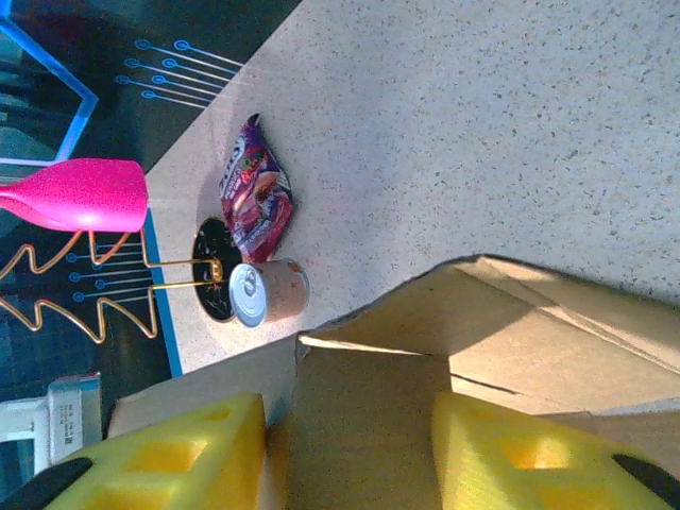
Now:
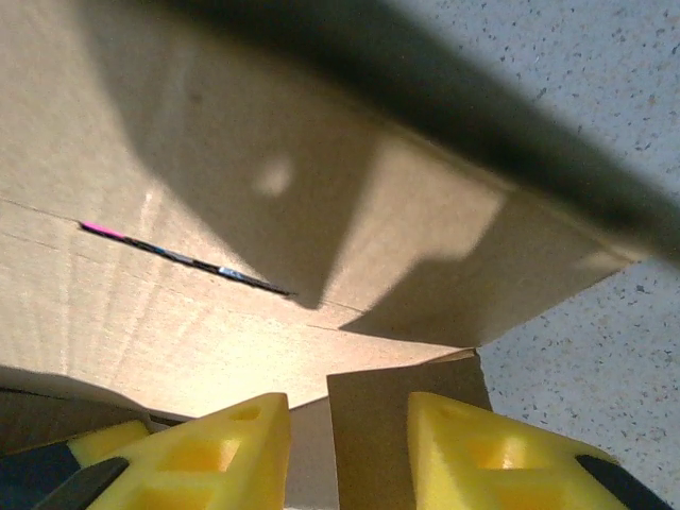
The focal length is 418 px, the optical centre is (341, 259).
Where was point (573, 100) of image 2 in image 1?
[600, 166]
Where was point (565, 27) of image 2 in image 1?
[601, 100]
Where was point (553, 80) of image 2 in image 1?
[584, 144]
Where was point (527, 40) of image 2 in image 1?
[564, 104]
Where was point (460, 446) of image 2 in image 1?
on the gripper
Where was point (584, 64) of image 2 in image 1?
[614, 136]
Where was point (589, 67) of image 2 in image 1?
[618, 140]
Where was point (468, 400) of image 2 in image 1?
on the gripper
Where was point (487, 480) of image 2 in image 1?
on the gripper
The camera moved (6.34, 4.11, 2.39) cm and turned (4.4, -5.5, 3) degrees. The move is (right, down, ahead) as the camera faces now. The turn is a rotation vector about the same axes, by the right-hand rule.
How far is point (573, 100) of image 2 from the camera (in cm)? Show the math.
In image 1: (600, 166)
Lens distortion: small
Without the rotation = (600, 166) rotated by (-4.4, 5.5, -3) degrees = (650, 179)
Shift in y = 179 - 100 = 79 px
Pixels from centre = 179 - 259 = -80 px
Depth = (focal length * move down - pixels from centre * move ahead) / shift = (418 * 4.11 - (-80) * 2.39) / 79 = (1717.98 - (-191.2)) / 79 = 1909.18 / 79 = 24.2 cm
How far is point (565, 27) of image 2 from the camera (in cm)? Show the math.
In image 1: (601, 100)
Lens distortion: small
Without the rotation = (601, 100) rotated by (-4.4, 5.5, -3) degrees = (643, 112)
Shift in y = 112 - 27 = 85 px
Pixels from centre = 112 - 259 = -147 px
Depth = (focal length * move down - pixels from centre * move ahead) / shift = (418 * 4.11 - (-147) * 2.39) / 85 = (1717.98 - (-351.33)) / 85 = 2069.31 / 85 = 24.3 cm
